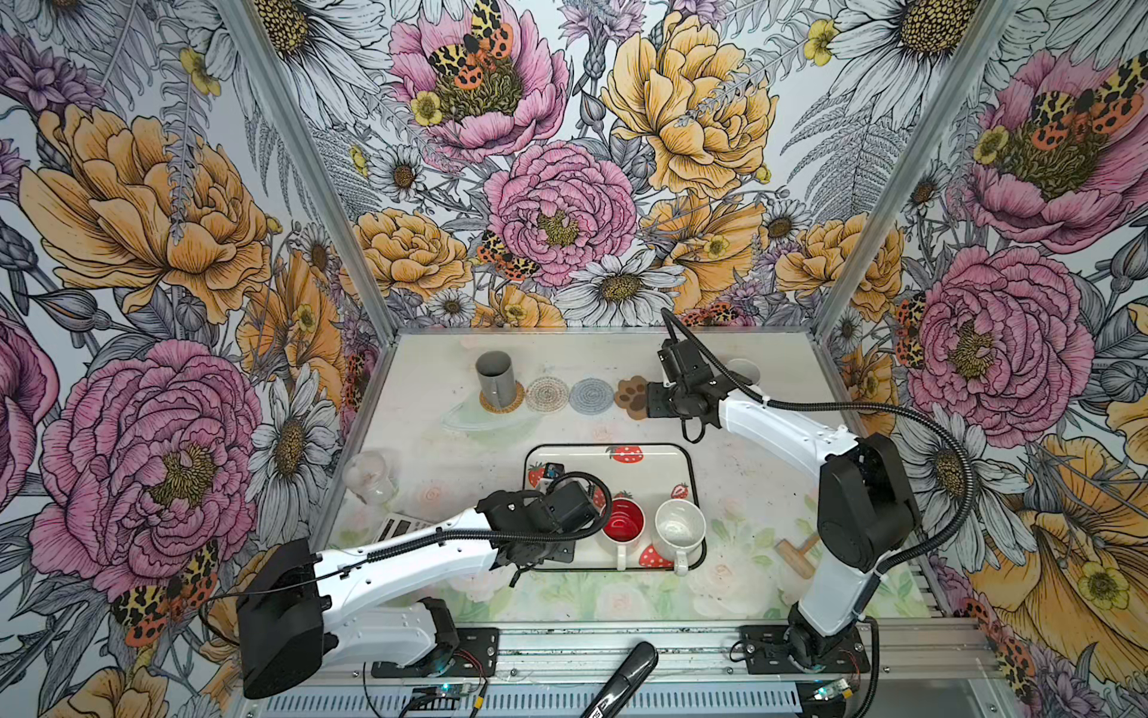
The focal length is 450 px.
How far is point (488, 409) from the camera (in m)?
1.07
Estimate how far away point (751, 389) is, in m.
0.65
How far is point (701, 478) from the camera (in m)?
0.97
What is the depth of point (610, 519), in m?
0.87
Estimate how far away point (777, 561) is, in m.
0.85
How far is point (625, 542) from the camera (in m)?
0.79
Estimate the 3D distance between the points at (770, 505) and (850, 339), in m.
0.53
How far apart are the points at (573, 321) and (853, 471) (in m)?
0.89
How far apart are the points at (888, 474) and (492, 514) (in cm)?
45.2
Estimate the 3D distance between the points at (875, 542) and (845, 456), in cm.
9.3
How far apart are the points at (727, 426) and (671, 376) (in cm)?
14.0
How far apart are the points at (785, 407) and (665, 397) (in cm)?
26.3
